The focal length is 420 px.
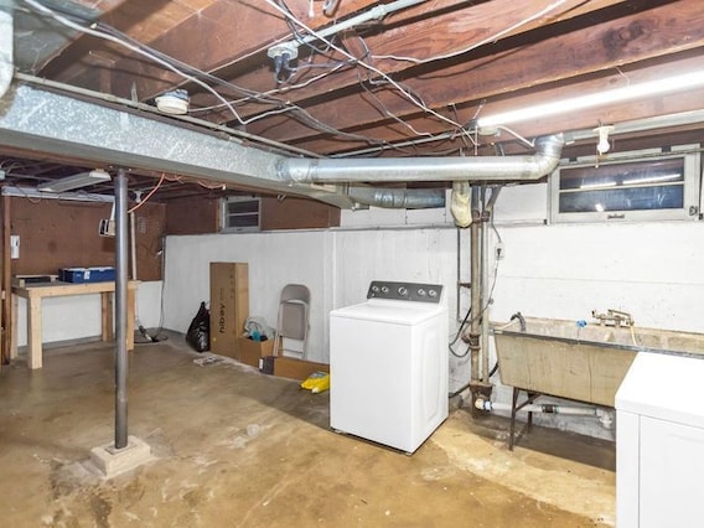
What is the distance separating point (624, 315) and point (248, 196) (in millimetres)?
4265

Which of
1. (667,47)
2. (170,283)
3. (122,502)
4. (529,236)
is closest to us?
(667,47)

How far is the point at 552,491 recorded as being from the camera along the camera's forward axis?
97.2 inches

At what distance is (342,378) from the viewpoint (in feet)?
10.5

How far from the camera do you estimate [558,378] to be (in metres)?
2.74

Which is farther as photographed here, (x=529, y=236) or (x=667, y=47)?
(x=529, y=236)

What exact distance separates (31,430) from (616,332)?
4407 mm

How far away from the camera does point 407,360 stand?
289 centimetres

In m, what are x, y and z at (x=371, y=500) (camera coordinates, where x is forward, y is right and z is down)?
(2.41, 0.11, 1.35)

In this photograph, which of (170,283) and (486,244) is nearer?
(486,244)

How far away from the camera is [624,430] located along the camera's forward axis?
1.25m

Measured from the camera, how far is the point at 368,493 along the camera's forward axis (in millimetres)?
2472

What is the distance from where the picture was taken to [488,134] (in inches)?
96.3

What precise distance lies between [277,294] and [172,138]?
319cm

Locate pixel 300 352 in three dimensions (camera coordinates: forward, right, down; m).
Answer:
(4.88, -0.59, 1.02)

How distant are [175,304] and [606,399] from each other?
19.1ft

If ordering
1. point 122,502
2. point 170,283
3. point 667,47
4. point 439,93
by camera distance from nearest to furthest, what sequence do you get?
point 667,47
point 439,93
point 122,502
point 170,283

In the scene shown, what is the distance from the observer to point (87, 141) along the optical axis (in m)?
1.83

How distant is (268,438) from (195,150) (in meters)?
2.11

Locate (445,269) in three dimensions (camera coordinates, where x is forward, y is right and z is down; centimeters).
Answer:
(378, 84, 5)

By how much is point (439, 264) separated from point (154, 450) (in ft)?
8.75

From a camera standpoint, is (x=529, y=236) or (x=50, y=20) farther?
(x=529, y=236)

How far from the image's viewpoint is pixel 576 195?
3.20 metres
